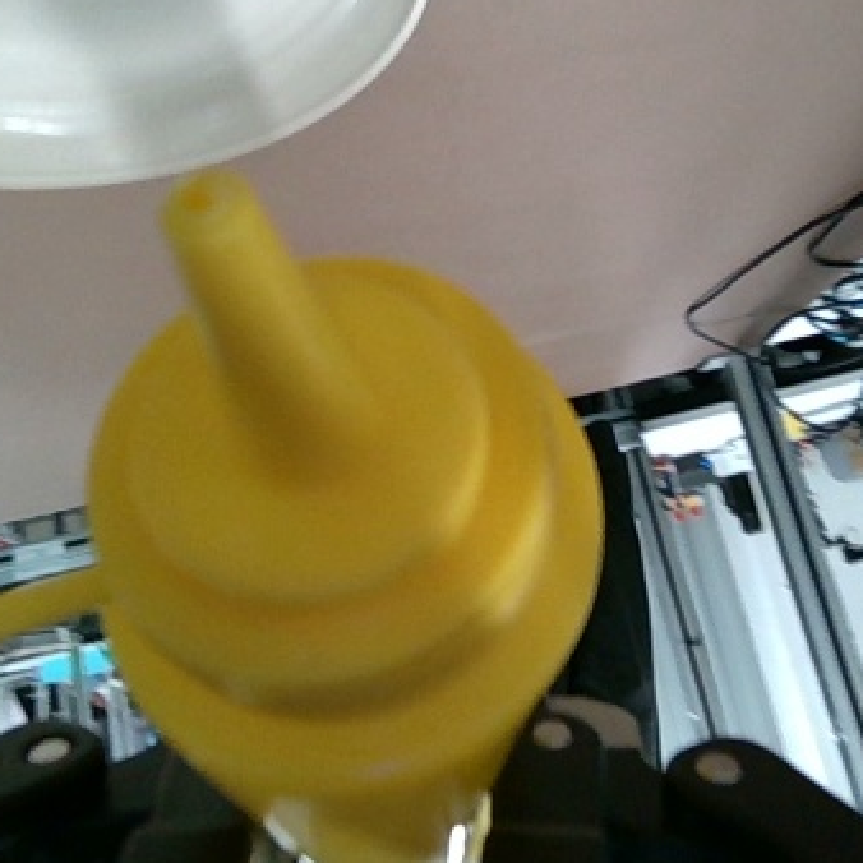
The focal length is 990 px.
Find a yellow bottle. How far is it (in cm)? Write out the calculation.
Pixel: (348, 494)
Opposite edges: (213, 779), (434, 280)
Apparent size = √((434 − 213)² + (779 − 280)²) = 546 px
Real size ≈ 4.4 cm
Depth = focal length × real size / apparent size = 990 × 4.4 / 546 = 8.0 cm
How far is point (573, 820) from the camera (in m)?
0.10
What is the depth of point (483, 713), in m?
0.08
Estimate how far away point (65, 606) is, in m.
0.11
